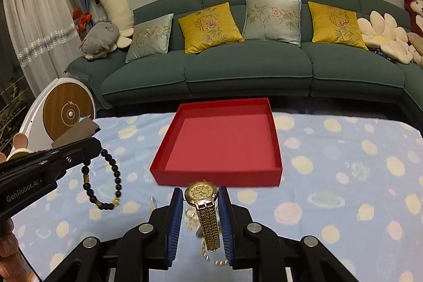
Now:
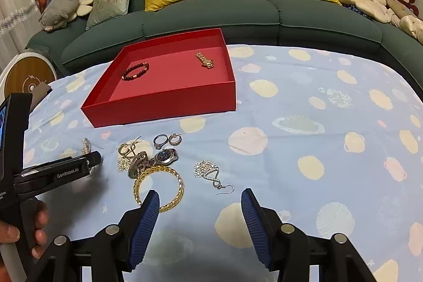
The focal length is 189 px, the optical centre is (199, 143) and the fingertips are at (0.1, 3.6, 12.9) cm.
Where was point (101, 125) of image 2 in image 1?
[164, 184]
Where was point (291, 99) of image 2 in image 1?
[322, 176]
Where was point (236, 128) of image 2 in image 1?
[280, 202]
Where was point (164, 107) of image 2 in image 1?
[224, 179]
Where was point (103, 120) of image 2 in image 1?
[167, 181]
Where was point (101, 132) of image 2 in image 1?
[167, 192]
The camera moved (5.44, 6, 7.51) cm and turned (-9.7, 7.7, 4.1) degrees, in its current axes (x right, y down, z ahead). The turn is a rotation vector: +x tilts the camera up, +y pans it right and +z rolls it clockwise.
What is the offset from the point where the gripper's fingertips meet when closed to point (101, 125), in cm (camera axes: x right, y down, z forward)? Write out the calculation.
In image 1: (164, 184)
Lens distortion: too large to triangulate
Depth ≈ 28.6 cm
Right of the camera ≈ -16.5 cm
Down from the camera ≈ -3.1 cm
Offset = (right, down, depth) − fingertips = (-16.5, -3.1, 28.6) − (0.1, 3.6, 12.9) = (-16.6, -6.7, 15.7) cm
If I closed now, would that point be between the fingertips? no
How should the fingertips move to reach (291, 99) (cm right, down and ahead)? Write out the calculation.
In image 1: (322, 176)
Lens distortion: too large to triangulate
Depth ≈ 26.1 cm
Right of the camera ≈ 14.2 cm
Down from the camera ≈ -6.7 cm
Offset = (right, down, depth) − fingertips = (14.2, -6.7, 26.1) − (0.1, 3.6, 12.9) = (14.1, -10.3, 13.2) cm
If I closed now, would that point be between the fingertips? no
